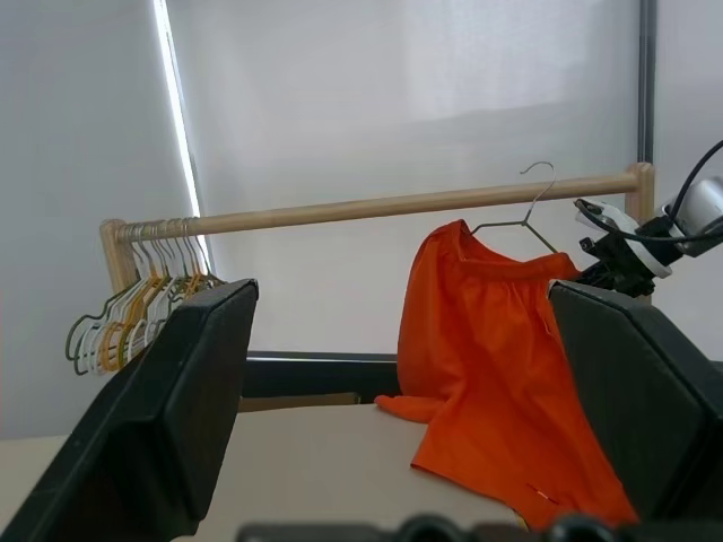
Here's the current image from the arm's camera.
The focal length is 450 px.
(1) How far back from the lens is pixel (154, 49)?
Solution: Its depth is about 50.1 in.
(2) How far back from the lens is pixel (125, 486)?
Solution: Its depth is about 2.5 in.
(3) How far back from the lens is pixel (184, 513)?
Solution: Its depth is about 2.9 in.
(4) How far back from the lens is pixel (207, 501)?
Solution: Its depth is about 3.0 in.
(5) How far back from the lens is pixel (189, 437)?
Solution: Its depth is about 2.7 in.
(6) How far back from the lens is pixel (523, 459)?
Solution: Its depth is about 20.6 in.
